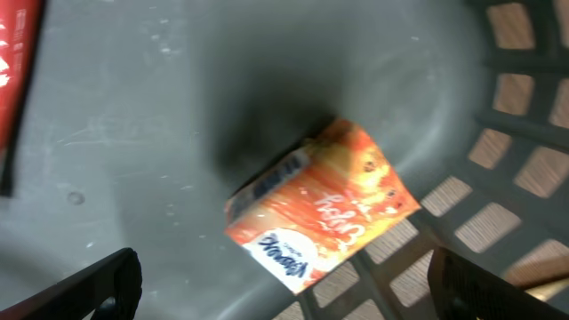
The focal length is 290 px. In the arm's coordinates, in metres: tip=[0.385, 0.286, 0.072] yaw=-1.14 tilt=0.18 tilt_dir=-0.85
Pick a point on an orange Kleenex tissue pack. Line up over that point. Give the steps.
Orange Kleenex tissue pack: at (329, 199)
Where the gripper would land: (272, 218)
Gap right in the picture ≈ 0.023 m
Gap up in the picture ≈ 0.008 m
Picture right, in the arm's axes = (cos(yaw), sin(yaw)) = (cos(-1.14), sin(-1.14)) = (0.418, -0.909)
Picture up, in the arm's axes = (-sin(yaw), cos(yaw)) = (0.909, 0.418)
Move = gap right * picture right + gap up * picture up = 0.023 * (0.418, -0.909) + 0.008 * (0.909, 0.418) = (0.017, -0.018) m
Goal = tip + move = (0.385, 0.286) + (0.017, -0.018) = (0.402, 0.268) m
Length of the move = sqrt(0.017^2 + (-0.018)^2) = 0.025 m
Lined up already (within 0.02 m)? 0.025 >= 0.02, so no
